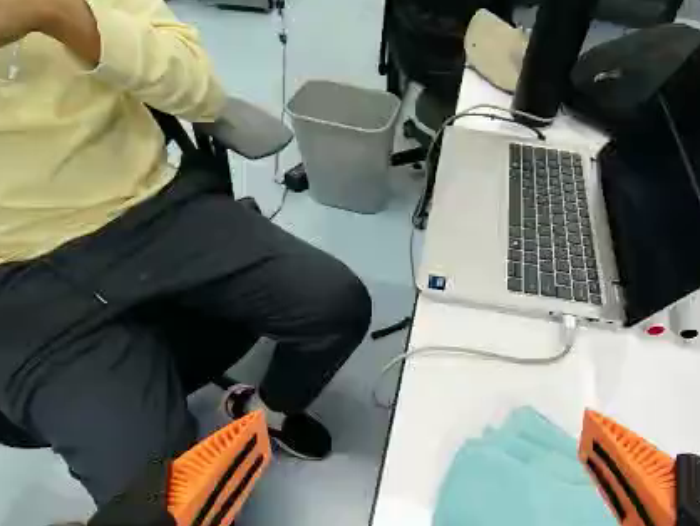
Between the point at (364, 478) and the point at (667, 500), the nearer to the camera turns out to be the point at (667, 500).
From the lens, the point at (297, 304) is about 629 millimetres away.
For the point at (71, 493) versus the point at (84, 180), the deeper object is the point at (71, 493).
